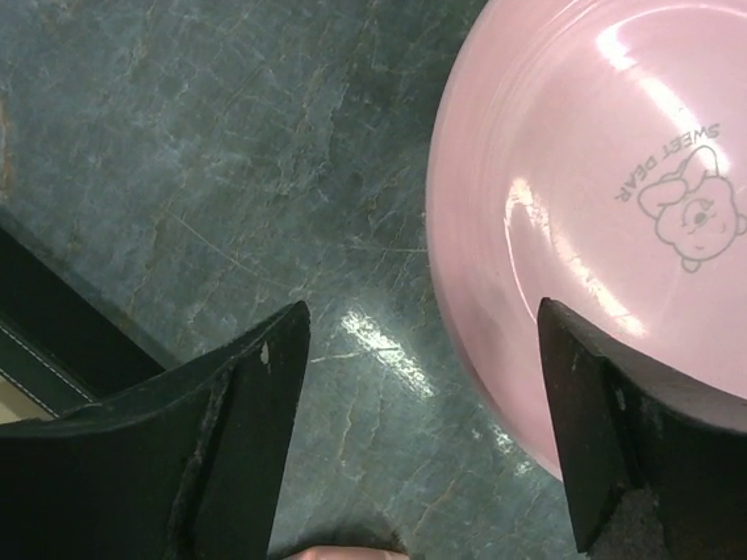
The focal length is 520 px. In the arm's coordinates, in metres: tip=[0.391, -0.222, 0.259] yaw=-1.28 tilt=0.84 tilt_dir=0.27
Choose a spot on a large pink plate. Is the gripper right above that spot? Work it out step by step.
Large pink plate: pixel (635, 159)
Going straight down, the gripper lands at: (419, 257)
Offset right in the picture ≈ 0.072 m
Offset up in the picture ≈ 0.046 m
Picture right, in the arm's axes = (cos(yaw), sin(yaw)) = (cos(-1.28), sin(-1.28)) = (0.287, -0.958)
Picture up, in the arm's axes = (-sin(yaw), cos(yaw)) = (0.958, 0.287)
Move = offset right × picture right + offset up × picture up = 0.072 × (0.287, -0.958) + 0.046 × (0.958, 0.287) = (0.065, -0.056) m
Goal = tip + move = (0.391, -0.222) + (0.065, -0.056) = (0.456, -0.278) m
Distance to move = √(0.065² + (-0.056)²) = 0.086 m
Lined up (within 0.02 m)? 0.086 ≥ 0.02, so no
